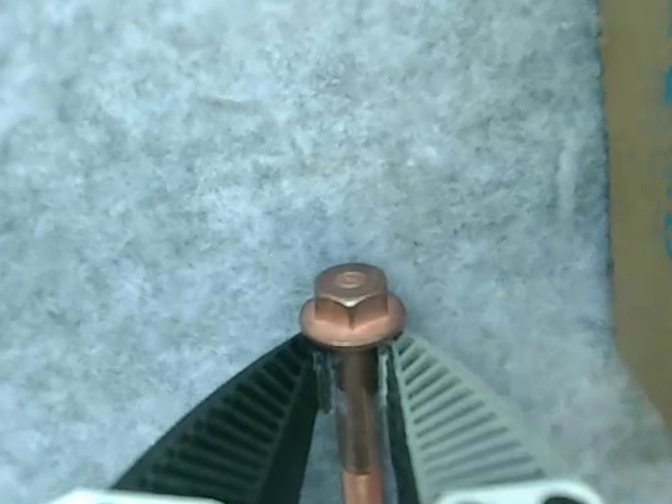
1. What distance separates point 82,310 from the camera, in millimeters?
Approximately 121 millimeters.
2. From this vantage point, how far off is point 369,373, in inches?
I'd say 4.4 inches.
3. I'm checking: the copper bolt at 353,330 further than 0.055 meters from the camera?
Yep.
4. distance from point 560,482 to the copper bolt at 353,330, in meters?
I'd say 0.044 meters.
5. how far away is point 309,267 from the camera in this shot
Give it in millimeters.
114 millimeters.
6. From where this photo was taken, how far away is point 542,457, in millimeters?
About 83 millimeters.
